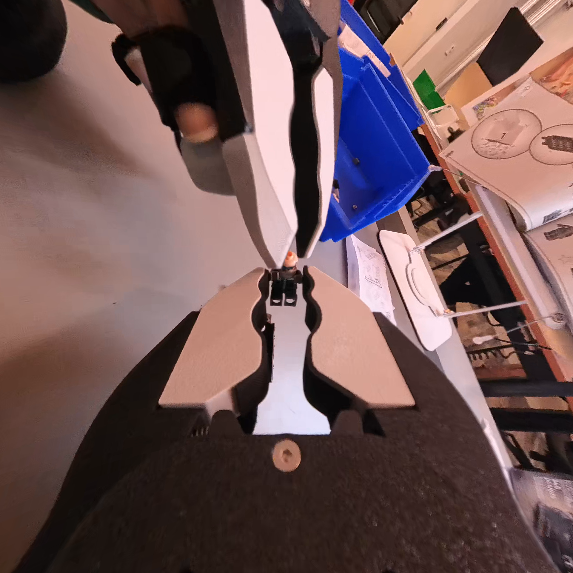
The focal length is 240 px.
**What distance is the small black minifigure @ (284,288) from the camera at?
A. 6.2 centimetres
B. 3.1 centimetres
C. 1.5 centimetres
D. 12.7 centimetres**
D.

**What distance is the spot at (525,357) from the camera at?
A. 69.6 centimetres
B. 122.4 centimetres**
B.

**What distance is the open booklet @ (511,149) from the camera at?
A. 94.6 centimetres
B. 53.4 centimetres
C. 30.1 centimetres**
C.

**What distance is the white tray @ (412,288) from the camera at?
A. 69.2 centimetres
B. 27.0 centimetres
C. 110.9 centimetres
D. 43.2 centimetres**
D.

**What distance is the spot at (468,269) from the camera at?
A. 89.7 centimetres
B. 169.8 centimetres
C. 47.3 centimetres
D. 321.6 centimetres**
B.

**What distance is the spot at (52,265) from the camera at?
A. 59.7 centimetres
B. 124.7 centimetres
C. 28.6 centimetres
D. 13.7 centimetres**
D.

